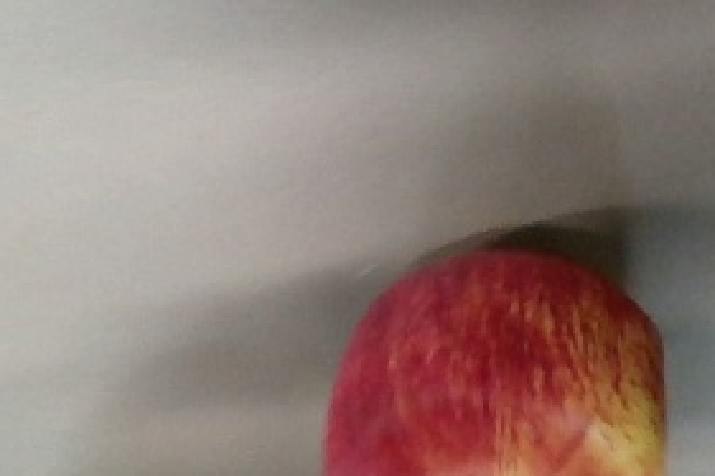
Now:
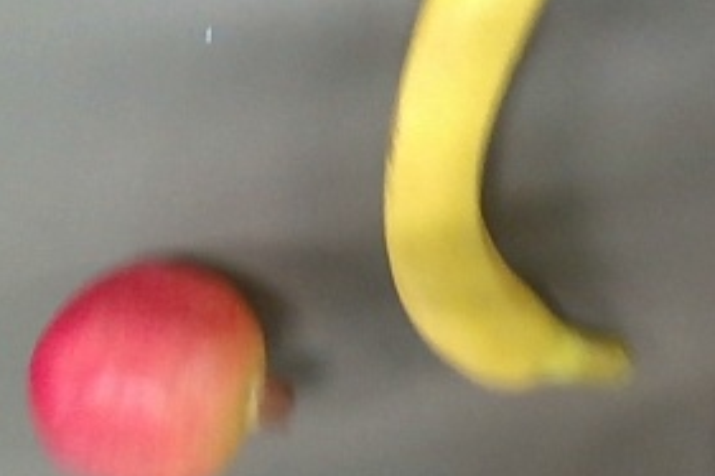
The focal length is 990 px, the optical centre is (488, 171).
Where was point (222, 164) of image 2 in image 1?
out of view
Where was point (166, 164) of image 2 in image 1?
out of view
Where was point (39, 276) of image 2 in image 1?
out of view
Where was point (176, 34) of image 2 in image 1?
out of view
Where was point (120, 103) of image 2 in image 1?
out of view
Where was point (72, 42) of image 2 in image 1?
out of view
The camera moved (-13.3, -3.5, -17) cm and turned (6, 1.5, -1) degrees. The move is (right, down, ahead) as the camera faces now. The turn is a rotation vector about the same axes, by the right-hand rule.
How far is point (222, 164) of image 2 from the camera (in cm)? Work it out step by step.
In image 1: out of view, so can't triangulate
Depth ~ 35.6 cm
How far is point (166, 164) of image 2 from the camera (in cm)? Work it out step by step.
In image 1: out of view, so can't triangulate
Depth ~ 35.6 cm
